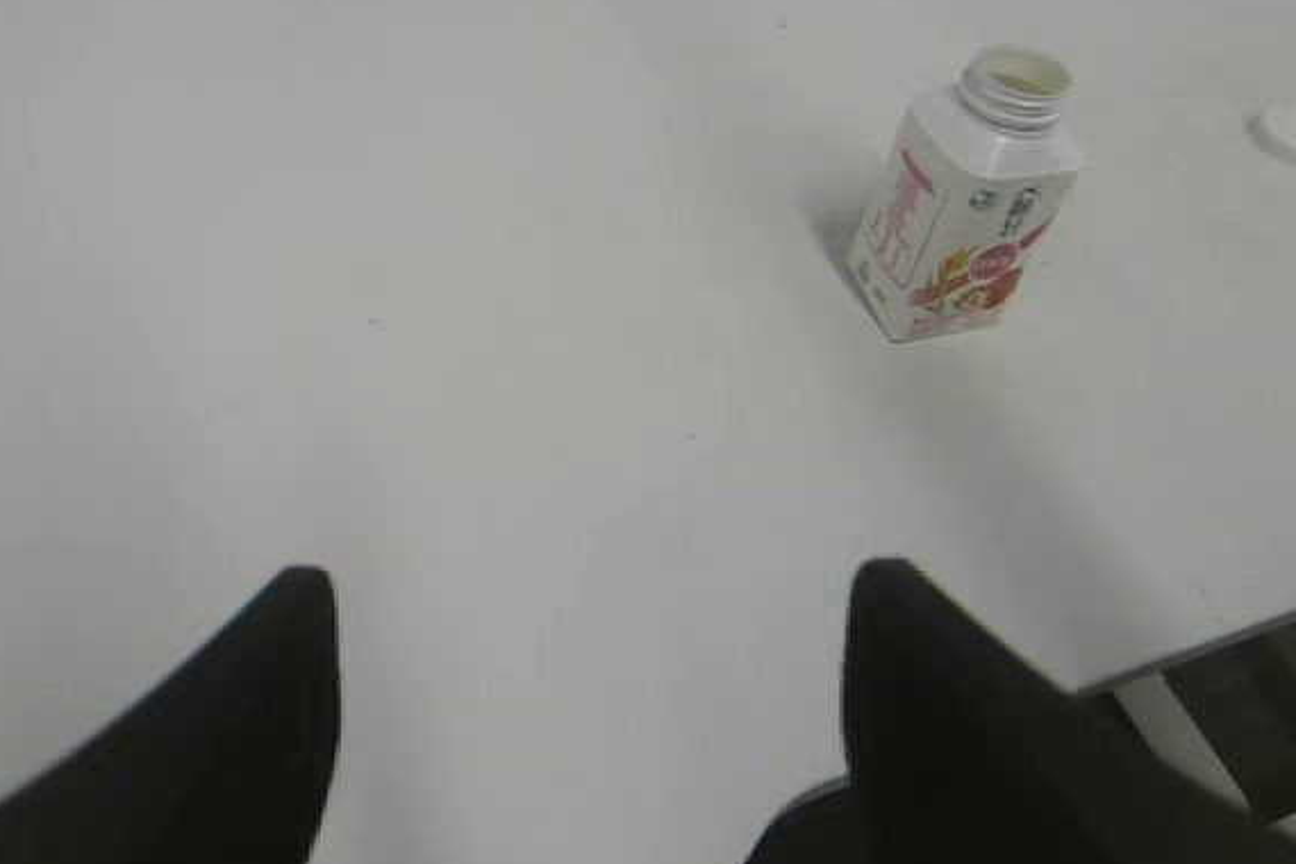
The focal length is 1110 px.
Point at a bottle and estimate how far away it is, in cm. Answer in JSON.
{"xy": [985, 160], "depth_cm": 35.5}
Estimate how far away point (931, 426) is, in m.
0.371
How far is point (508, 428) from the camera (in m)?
0.360
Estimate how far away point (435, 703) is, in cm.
29.8
